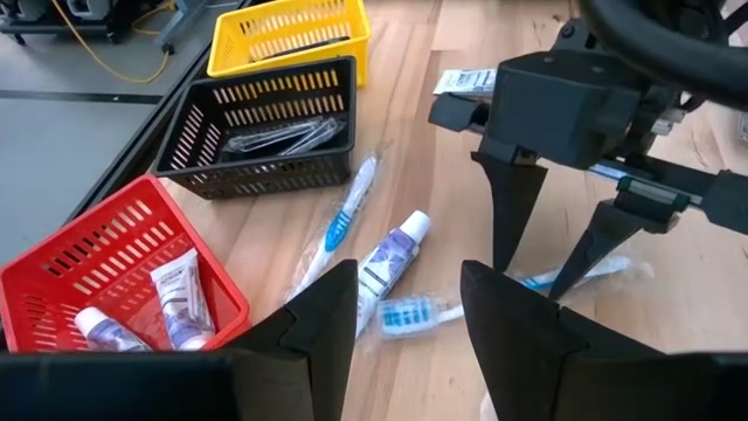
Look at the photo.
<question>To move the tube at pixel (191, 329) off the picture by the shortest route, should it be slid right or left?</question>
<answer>left</answer>
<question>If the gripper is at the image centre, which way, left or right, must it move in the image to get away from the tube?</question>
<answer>right</answer>
